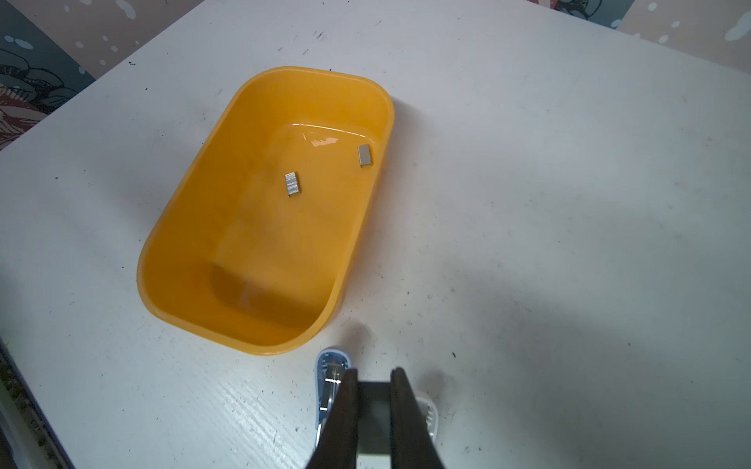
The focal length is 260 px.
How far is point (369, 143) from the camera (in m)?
0.31
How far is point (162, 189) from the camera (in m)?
0.31
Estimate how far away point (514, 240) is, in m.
0.26
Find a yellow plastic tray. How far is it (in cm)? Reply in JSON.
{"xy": [243, 262], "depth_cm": 27.0}
